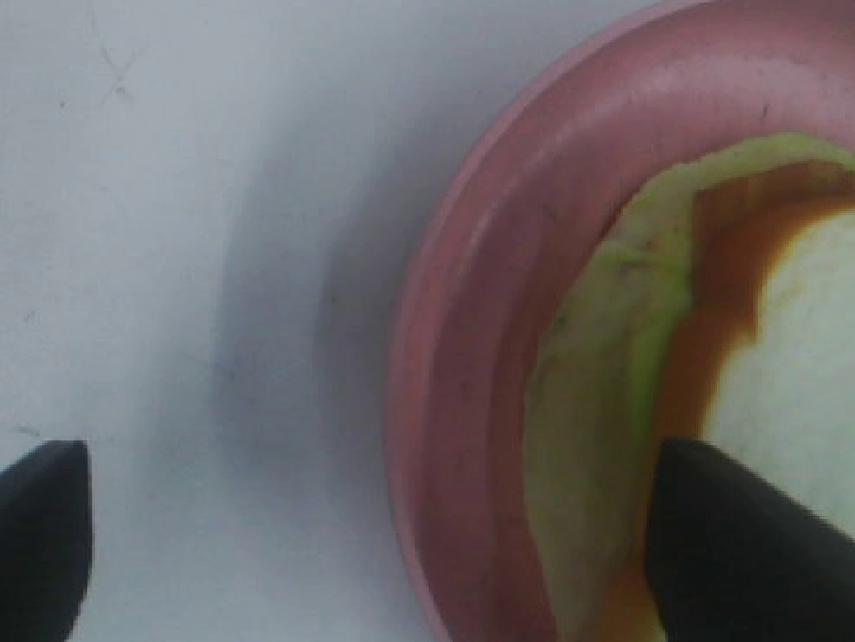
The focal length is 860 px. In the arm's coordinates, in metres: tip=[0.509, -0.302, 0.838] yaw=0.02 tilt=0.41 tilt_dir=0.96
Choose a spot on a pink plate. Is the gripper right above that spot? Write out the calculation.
Pink plate: at (713, 68)
Spot straight below the gripper: (272, 394)
Error right in the picture ≈ 0.112 m
Error up in the picture ≈ 0.082 m
Picture right, in the arm's axes = (cos(yaw), sin(yaw)) = (cos(0.02), sin(0.02)) = (1.000, 0.020)
Picture up, in the arm's axes = (-sin(yaw), cos(yaw)) = (-0.020, 1.000)
Move = error right × picture right + error up × picture up = 0.112 × (1.000, 0.020) + 0.082 × (-0.020, 1.000) = (0.110, 0.084) m
New position = tip + move = (0.509, -0.302) + (0.110, 0.084) = (0.619, -0.218) m
Length of the move = √(0.110² + 0.084²) = 0.138 m
Lined up (within 0.02 m)? 0.138 ≥ 0.02, so no
